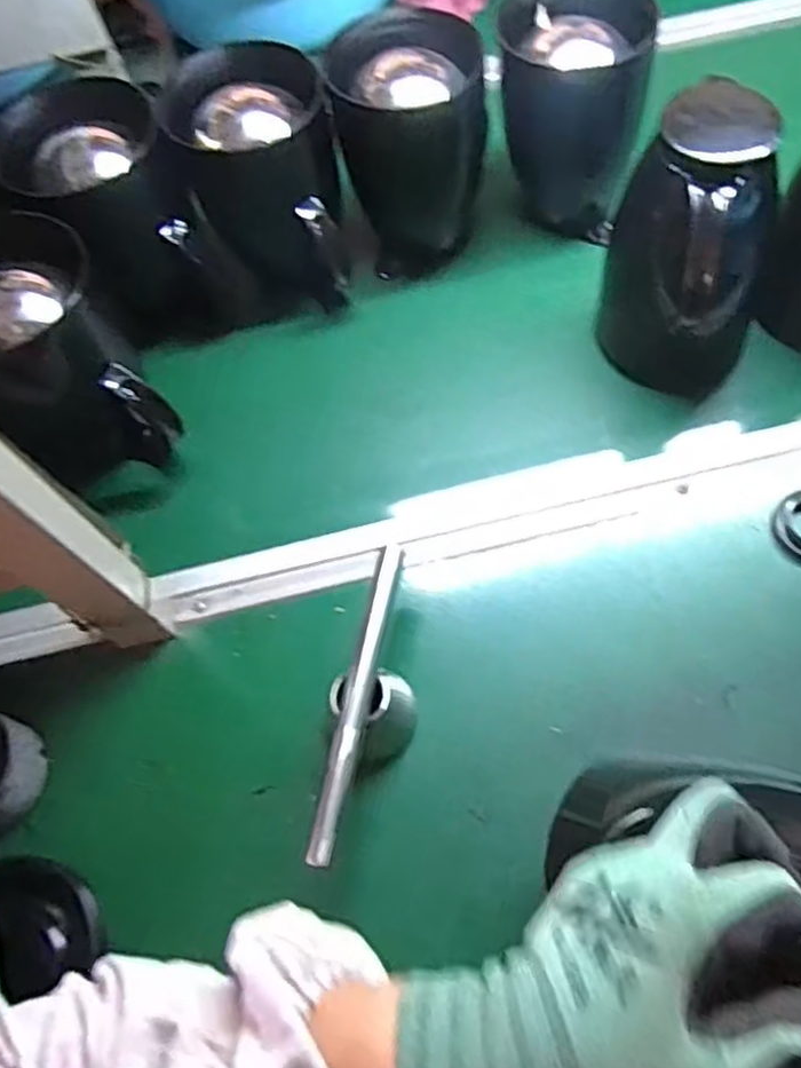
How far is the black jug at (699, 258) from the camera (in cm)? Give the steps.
Edges: (727, 79), (654, 392)
Actual size ≈ 23.7 cm
Size in the image = √((727 − 654)² + (392 − 79)²) = 321 px
Focal length ≈ 800 px
Depth = focal length × actual size ÷ size in the image = 800 × 23.7 ÷ 321 = 59.1 cm
